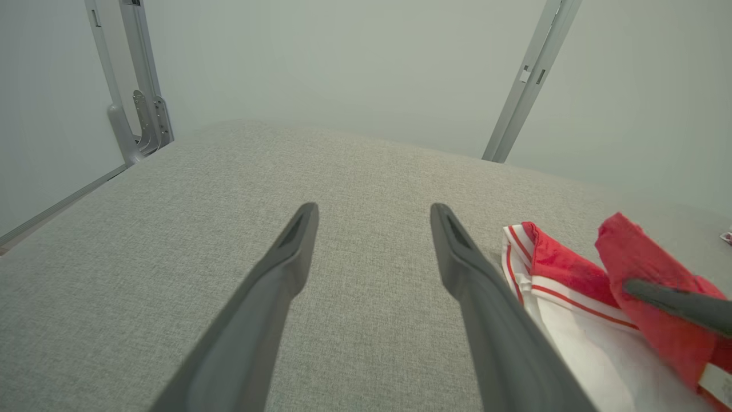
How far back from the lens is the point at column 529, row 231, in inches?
10.4in
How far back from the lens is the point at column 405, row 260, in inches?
9.8in
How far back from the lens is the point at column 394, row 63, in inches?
25.6in
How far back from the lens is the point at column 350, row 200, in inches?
11.9in
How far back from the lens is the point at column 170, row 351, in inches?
6.5in
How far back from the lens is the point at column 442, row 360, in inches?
7.4in
